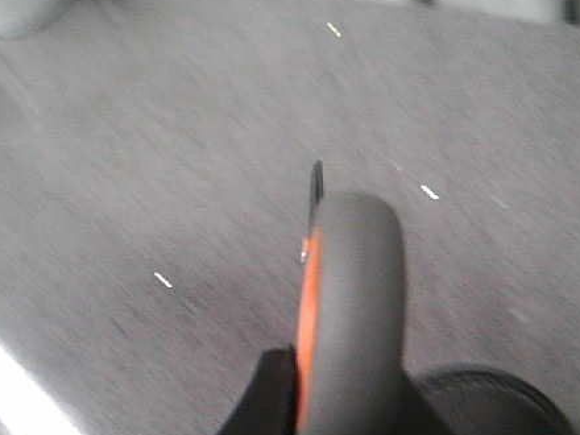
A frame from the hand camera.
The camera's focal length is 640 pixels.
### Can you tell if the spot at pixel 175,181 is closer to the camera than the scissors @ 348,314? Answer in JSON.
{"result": false}

